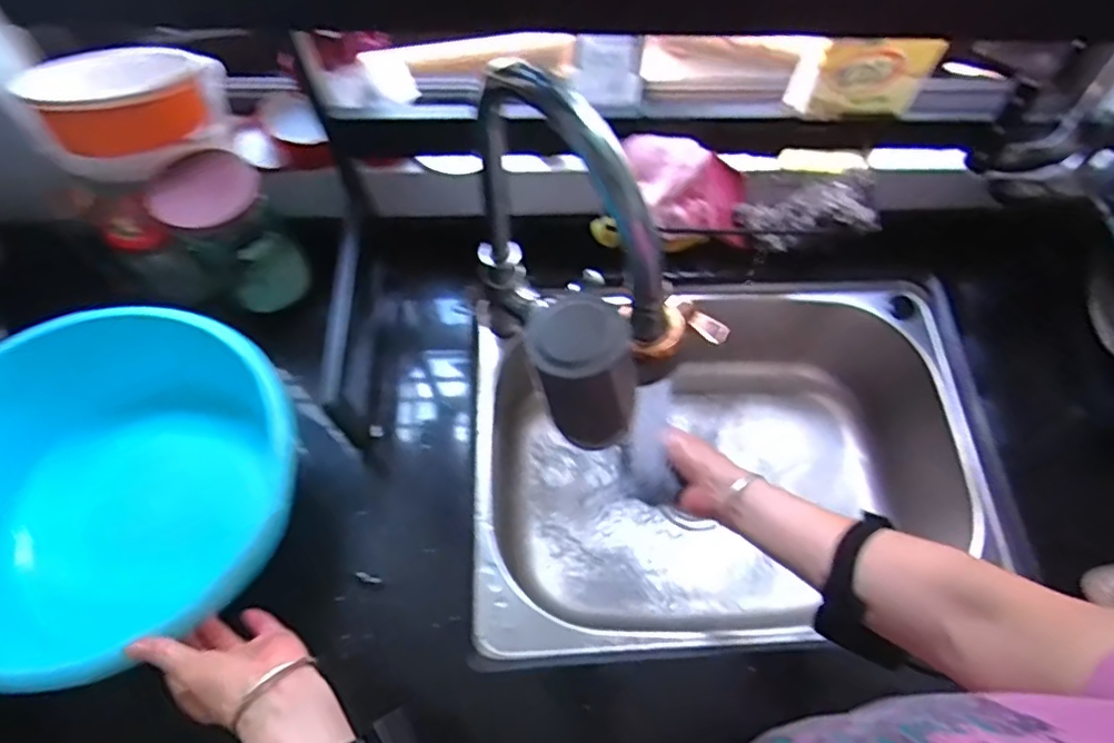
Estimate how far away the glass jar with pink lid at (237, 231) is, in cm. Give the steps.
Endpoints: (176, 161), (300, 300)
Actual size ≈ 19.4 cm
Size in pixels = sqrt((300 - 176)^2 + (300 - 161)^2) = 186 px
Focal length ≈ 650 px
Depth = focal length * actual size / size in pixels = 650 * 19.4 / 186 = 67.8 cm
